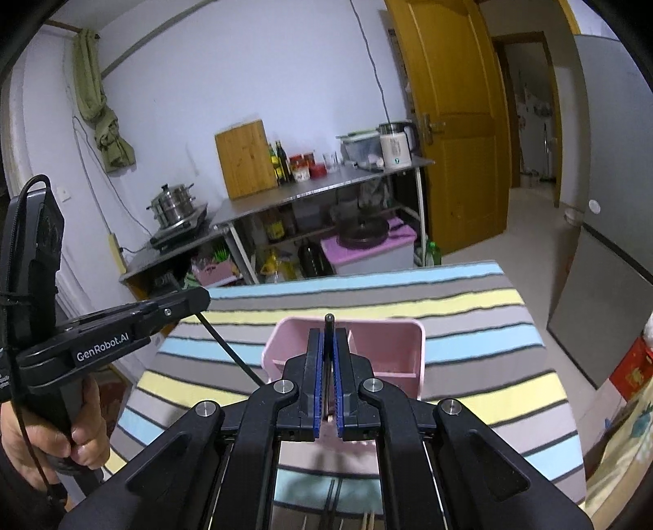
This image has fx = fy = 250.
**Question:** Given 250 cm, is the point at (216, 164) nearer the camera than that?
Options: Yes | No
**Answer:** Yes

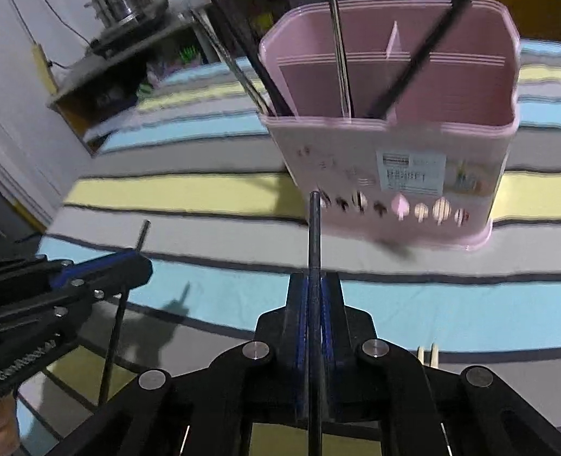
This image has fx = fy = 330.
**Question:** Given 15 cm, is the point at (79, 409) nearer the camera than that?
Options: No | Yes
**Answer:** No

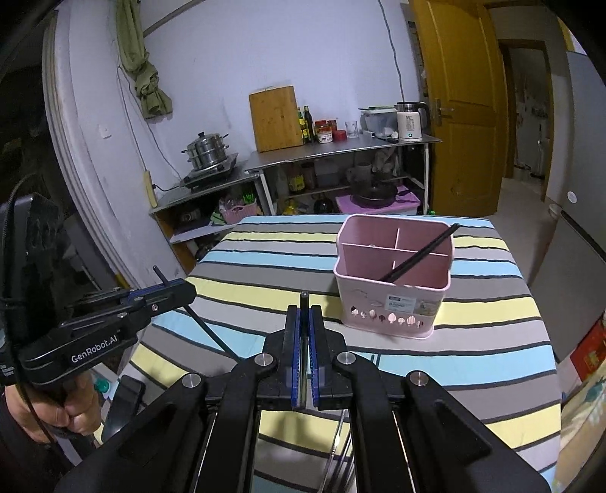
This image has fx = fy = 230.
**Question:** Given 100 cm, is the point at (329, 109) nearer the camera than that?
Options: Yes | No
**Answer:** No

